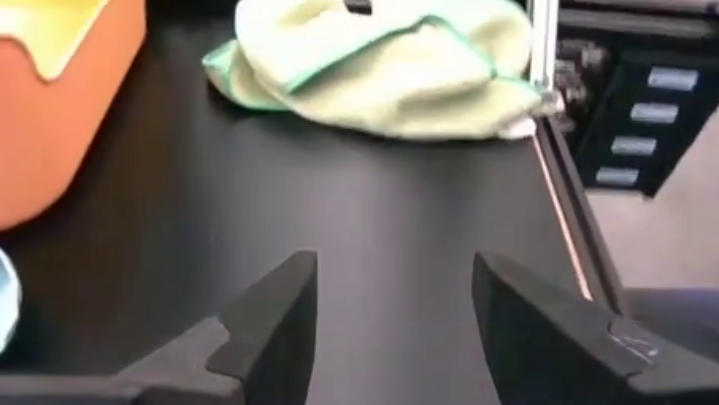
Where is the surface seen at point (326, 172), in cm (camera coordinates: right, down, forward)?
(-2.2, -2.0, 34.3)

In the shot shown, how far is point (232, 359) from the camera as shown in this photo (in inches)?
2.45

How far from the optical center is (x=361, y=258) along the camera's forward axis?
297 millimetres

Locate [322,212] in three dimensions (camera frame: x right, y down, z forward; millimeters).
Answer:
(-23, 6, 319)

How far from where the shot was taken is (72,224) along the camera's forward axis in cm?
29.5

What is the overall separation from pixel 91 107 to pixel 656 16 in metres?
0.536

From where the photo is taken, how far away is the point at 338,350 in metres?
0.257

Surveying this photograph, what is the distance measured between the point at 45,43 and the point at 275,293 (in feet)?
1.359

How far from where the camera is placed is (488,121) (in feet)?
1.215

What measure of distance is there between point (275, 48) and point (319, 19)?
0.133ft

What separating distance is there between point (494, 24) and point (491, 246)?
18.3cm

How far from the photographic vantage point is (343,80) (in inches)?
14.06

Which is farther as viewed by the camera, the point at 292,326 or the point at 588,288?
the point at 588,288

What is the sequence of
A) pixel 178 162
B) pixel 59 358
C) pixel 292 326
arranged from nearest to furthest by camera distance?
pixel 292 326, pixel 59 358, pixel 178 162

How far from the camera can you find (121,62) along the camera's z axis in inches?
13.58

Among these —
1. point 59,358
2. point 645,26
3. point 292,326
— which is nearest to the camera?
point 292,326

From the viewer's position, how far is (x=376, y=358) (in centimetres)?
25.6

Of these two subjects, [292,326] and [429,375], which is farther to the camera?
[429,375]

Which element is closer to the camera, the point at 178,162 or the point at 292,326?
the point at 292,326

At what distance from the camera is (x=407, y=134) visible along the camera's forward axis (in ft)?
1.205

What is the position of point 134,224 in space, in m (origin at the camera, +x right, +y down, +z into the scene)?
(-0.133, 0.013, 0.300)

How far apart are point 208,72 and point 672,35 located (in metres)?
0.442

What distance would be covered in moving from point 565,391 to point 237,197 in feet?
0.894
